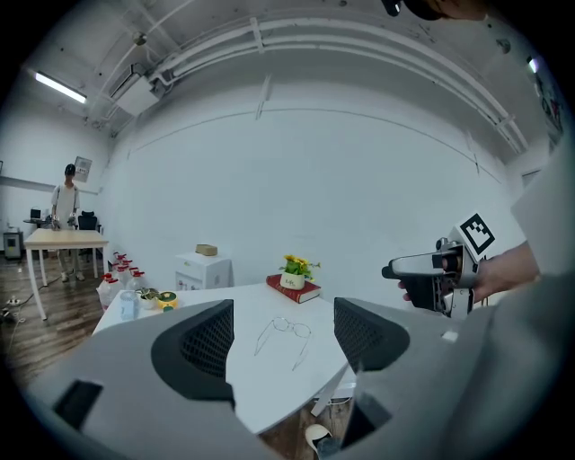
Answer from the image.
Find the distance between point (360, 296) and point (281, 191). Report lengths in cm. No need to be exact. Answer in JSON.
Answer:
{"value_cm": 99}
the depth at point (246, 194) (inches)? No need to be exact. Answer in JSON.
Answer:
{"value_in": 41}
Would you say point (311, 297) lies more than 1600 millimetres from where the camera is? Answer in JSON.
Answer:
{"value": false}
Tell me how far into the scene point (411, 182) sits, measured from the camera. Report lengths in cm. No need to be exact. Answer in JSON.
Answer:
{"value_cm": 82}
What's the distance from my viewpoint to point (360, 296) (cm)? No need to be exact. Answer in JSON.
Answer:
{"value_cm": 89}
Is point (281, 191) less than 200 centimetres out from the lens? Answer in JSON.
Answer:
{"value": true}
